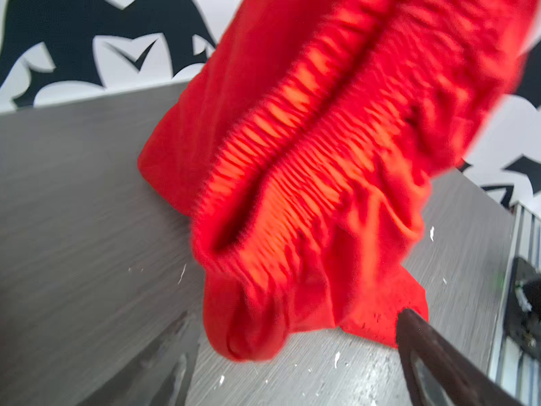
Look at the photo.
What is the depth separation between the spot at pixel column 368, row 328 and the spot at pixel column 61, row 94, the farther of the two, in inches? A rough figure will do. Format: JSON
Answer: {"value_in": 5}
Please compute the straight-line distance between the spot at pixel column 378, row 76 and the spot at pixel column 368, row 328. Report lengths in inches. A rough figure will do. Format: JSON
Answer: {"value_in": 12}
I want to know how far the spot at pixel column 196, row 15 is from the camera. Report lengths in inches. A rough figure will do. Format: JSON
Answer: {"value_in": 18}
